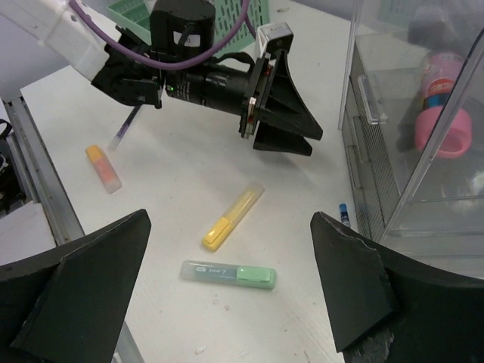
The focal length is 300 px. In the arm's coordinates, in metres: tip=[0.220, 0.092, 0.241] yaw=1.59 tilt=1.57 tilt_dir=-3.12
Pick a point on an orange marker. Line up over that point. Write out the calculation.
Orange marker: at (98, 159)
Spot straight below the gripper: (261, 329)
Offset right in the image ≈ -0.274 m
Offset up in the image ≈ 0.274 m
Image right, in the arm's axes = (cos(yaw), sin(yaw)) = (cos(1.59), sin(1.59)) = (-0.019, 1.000)
Image up, in the arm's axes = (-sin(yaw), cos(yaw)) = (-1.000, -0.019)
Move = offset right × image right + offset up × image up = -0.274 × (-0.019, 1.000) + 0.274 × (-1.000, -0.019) = (-0.269, -0.279) m
Target = tip + move = (0.220, 0.092) + (-0.269, -0.279) = (-0.049, -0.187) m
Distance to move = √((-0.269)² + (-0.279)²) = 0.388 m
Already lined up (within 0.02 m)? 0.388 ≥ 0.02, so no
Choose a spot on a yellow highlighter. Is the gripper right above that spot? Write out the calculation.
Yellow highlighter: at (214, 238)
Spot straight below the gripper: (261, 329)
Offset right in the image ≈ -0.057 m
Offset up in the image ≈ 0.108 m
Image right, in the arm's axes = (cos(yaw), sin(yaw)) = (cos(1.59), sin(1.59)) = (-0.019, 1.000)
Image up, in the arm's axes = (-sin(yaw), cos(yaw)) = (-1.000, -0.019)
Move = offset right × image right + offset up × image up = -0.057 × (-0.019, 1.000) + 0.108 × (-1.000, -0.019) = (-0.107, -0.059) m
Target = tip + move = (0.220, 0.092) + (-0.107, -0.059) = (0.113, 0.033) m
Distance to move = √((-0.107)² + (-0.059)²) = 0.122 m
Lined up (within 0.02 m)? 0.122 ≥ 0.02, so no
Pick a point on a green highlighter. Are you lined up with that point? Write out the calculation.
Green highlighter: at (261, 277)
Spot straight below the gripper: (261, 329)
Offset right in the image ≈ 0.002 m
Offset up in the image ≈ 0.054 m
Image right, in the arm's axes = (cos(yaw), sin(yaw)) = (cos(1.59), sin(1.59)) = (-0.019, 1.000)
Image up, in the arm's axes = (-sin(yaw), cos(yaw)) = (-1.000, -0.019)
Move = offset right × image right + offset up × image up = 0.002 × (-0.019, 1.000) + 0.054 × (-1.000, -0.019) = (-0.054, 0.001) m
Target = tip + move = (0.220, 0.092) + (-0.054, 0.001) = (0.166, 0.093) m
Distance to move = √((-0.054)² + 0.001²) = 0.054 m
Lined up (within 0.02 m)? 0.054 ≥ 0.02, so no
